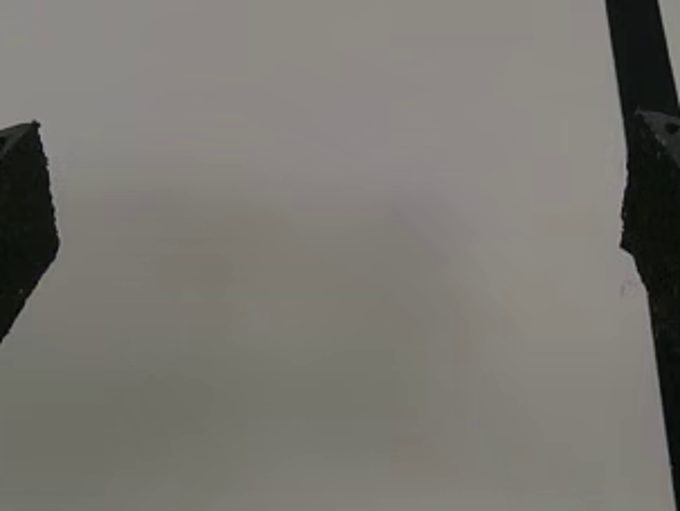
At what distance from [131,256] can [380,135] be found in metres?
0.106

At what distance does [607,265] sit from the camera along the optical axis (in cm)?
31.5

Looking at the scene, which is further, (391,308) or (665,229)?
(391,308)

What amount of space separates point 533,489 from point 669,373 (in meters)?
0.062

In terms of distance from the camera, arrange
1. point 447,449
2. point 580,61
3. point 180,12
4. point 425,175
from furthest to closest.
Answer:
point 180,12, point 580,61, point 425,175, point 447,449

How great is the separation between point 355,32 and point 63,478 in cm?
21.5

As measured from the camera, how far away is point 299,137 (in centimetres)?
35.4

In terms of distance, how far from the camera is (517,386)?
0.293 metres

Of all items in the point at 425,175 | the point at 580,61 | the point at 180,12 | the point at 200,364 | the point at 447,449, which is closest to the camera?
the point at 447,449

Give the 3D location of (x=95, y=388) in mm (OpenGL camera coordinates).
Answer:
(-80, -43, -301)

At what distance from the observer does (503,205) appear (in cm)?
33.1

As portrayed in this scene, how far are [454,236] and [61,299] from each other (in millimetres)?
141

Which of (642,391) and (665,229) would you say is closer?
(665,229)

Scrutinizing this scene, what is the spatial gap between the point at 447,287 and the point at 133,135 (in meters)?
0.142

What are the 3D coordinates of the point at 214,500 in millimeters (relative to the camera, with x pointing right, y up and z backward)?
(-37, -73, -279)

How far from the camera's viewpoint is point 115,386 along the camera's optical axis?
30.0cm

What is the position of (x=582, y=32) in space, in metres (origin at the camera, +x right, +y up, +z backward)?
(0.108, 0.099, -0.378)

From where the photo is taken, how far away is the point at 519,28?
38.1 centimetres

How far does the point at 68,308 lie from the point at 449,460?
141mm

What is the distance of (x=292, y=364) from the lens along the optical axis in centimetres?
30.1

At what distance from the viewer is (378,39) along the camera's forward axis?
14.99 inches

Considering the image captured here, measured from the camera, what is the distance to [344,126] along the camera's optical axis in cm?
35.5

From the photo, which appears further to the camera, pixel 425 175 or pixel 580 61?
pixel 580 61
